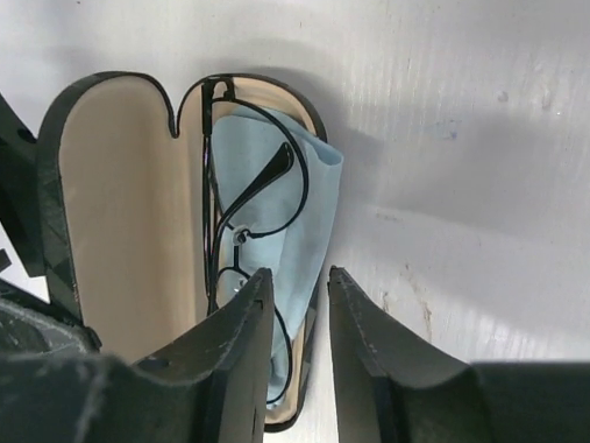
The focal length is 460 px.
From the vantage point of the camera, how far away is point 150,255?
17.3 centimetres

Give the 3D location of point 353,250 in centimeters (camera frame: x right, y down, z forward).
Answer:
(2.3, 1.1, 17.5)

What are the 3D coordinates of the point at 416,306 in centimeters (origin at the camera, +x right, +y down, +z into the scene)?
(4.5, 3.1, 16.6)

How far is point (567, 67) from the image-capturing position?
0.123m

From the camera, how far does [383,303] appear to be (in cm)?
17.3

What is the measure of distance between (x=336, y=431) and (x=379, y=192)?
4.44 inches

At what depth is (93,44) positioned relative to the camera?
0.232m

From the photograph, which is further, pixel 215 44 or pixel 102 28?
pixel 102 28

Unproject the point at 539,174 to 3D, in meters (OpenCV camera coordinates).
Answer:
(0.073, -0.014, 0.133)

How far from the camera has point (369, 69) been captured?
154mm

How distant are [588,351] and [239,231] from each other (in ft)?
0.411

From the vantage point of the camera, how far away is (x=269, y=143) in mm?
160

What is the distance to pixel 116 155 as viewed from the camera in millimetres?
140

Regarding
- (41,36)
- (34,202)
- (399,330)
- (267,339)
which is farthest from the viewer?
(41,36)

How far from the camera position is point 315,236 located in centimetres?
16.3

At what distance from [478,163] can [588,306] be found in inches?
2.11

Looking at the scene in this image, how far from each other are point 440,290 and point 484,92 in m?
0.068

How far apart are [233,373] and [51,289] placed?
0.306 feet

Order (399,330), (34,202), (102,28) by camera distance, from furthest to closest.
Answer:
(102,28) > (34,202) > (399,330)

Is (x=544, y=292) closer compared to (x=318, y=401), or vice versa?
(x=544, y=292)

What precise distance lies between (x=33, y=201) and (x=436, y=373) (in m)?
0.180

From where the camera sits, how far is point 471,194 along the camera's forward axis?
0.476ft
